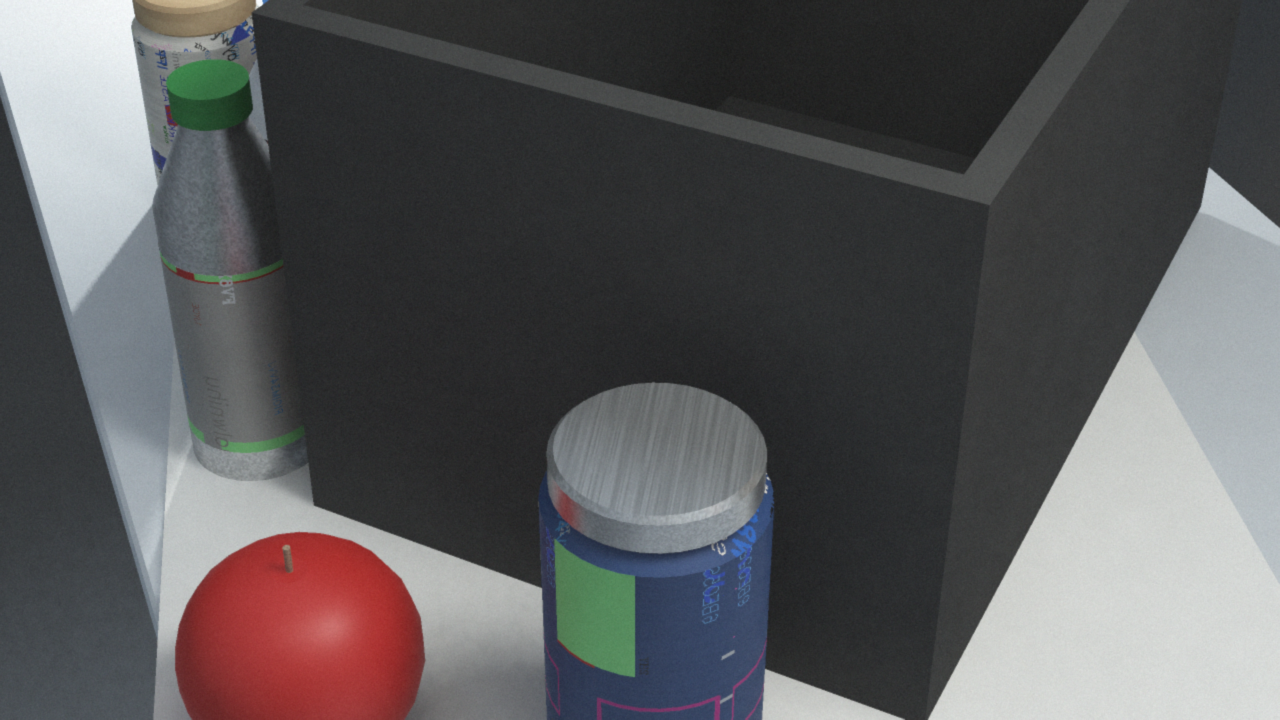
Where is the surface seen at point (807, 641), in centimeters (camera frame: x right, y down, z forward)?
(6.0, 10.0, 72.8)

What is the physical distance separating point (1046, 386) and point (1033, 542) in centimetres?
7.8

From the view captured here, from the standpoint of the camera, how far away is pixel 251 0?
0.935 m

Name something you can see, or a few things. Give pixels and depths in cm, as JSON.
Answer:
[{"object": "jar", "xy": [655, 558], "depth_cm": 60.4}]

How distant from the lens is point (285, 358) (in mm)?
802

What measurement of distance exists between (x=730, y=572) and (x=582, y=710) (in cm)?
7.6

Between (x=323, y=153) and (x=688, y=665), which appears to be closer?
(x=688, y=665)

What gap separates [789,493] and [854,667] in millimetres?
76

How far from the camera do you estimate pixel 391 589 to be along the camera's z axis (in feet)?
2.252

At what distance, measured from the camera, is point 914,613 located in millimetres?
695

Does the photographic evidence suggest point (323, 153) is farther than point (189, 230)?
No

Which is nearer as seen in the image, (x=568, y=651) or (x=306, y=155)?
(x=568, y=651)

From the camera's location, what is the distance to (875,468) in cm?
66.7

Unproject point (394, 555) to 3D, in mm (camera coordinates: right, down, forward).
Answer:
(-96, 76, 794)

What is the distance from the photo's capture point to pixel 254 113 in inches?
34.61

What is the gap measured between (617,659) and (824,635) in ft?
0.392

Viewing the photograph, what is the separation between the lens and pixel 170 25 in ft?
3.014

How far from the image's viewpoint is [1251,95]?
8.023ft
